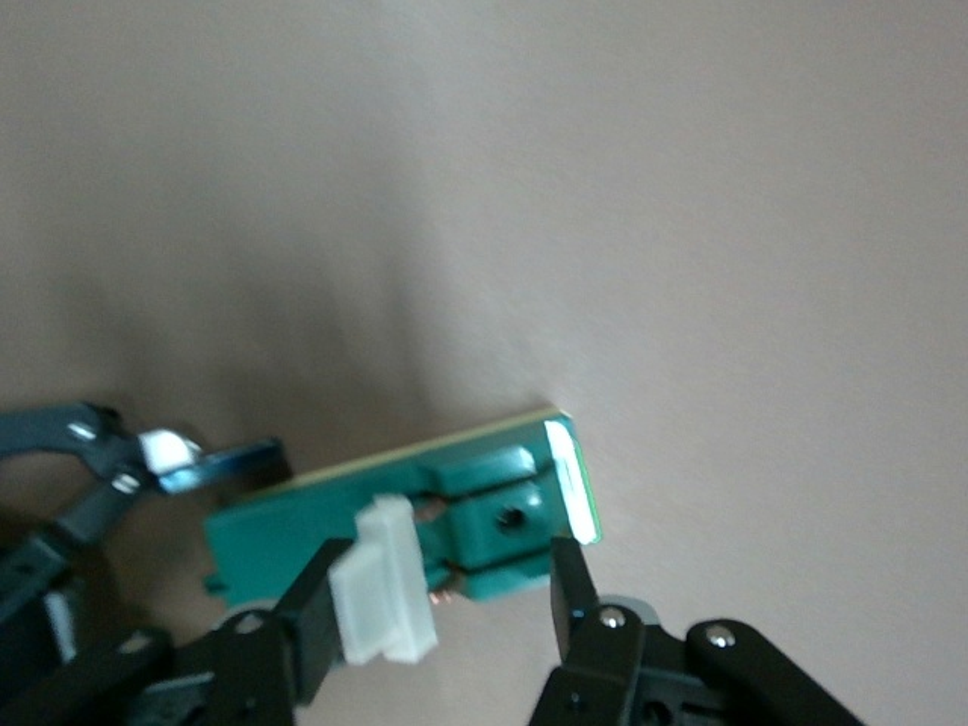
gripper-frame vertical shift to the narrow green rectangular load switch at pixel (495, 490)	2.3 cm up
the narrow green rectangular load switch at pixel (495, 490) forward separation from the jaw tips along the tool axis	0.8 cm
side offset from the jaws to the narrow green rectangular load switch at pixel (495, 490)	1.3 cm right
